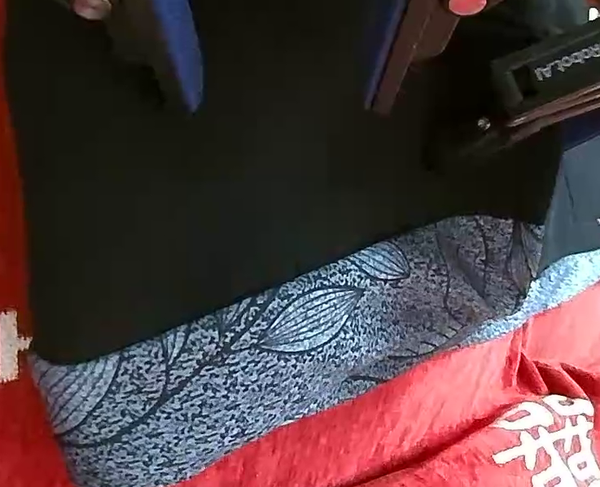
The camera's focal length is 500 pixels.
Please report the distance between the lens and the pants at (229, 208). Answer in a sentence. It's roughly 14.4 centimetres from the lens.
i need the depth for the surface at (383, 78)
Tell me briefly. Roughly 10.5 centimetres.
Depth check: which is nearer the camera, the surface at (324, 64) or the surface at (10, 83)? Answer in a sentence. The surface at (10, 83) is nearer.
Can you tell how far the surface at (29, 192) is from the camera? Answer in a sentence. Its depth is about 11.6 centimetres.
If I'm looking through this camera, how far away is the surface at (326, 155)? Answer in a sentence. I'd estimate 15.7 centimetres.
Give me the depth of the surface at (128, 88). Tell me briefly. Close to 11.8 centimetres.
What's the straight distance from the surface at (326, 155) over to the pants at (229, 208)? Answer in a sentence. I get 3.6 centimetres.
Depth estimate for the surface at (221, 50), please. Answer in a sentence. I'd estimate 12.8 centimetres.
